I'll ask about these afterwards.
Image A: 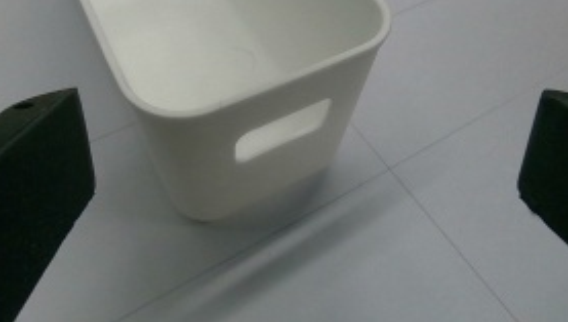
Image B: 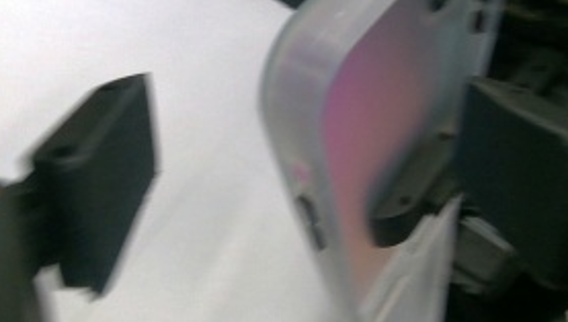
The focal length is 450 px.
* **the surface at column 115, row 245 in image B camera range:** 9.1 cm
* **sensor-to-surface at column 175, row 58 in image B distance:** 38.8 cm
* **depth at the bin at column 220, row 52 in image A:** 26.9 cm
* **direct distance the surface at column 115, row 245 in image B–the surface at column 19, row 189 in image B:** 2.2 cm
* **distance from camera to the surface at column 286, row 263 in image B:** 30.5 cm
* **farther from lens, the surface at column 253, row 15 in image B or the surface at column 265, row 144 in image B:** The surface at column 253, row 15 in image B
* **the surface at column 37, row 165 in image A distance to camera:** 7.3 cm
